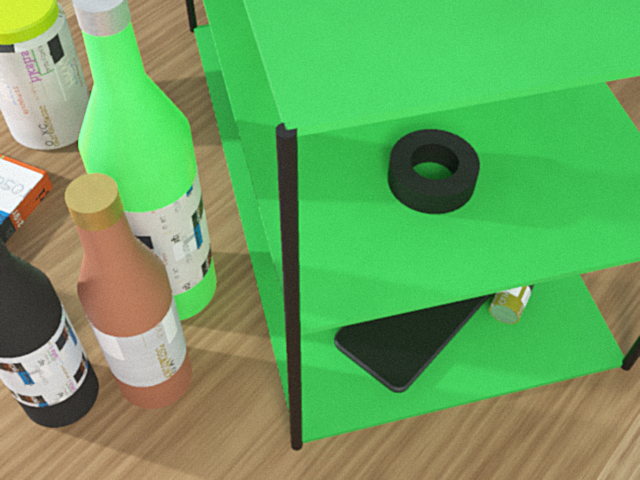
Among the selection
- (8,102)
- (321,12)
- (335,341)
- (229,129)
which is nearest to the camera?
(321,12)

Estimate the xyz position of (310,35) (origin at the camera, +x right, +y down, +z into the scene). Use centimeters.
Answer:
(-0.4, -9.4, 35.9)

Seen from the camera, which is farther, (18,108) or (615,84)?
(615,84)

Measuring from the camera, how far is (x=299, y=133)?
327 mm

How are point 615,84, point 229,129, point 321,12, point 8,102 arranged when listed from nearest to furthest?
1. point 321,12
2. point 8,102
3. point 229,129
4. point 615,84

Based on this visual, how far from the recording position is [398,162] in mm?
515

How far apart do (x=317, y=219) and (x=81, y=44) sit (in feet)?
1.63

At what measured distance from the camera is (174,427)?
608 millimetres

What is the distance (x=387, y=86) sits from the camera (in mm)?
339

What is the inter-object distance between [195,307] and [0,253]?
0.22 metres

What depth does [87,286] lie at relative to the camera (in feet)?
1.63

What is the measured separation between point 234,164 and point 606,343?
0.38 metres

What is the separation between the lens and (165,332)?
54.5 cm

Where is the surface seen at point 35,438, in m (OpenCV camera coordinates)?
(-0.219, 0.153, 0.601)

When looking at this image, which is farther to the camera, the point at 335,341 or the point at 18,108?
the point at 18,108

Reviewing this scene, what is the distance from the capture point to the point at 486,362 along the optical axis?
63.9cm

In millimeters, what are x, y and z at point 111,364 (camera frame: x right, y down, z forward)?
(-153, 91, 570)

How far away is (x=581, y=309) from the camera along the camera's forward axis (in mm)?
670

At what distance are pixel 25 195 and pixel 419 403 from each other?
0.40 metres

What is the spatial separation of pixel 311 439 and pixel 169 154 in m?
0.24

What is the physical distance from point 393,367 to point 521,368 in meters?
0.11

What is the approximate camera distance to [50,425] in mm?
602

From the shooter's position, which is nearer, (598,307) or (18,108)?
(598,307)
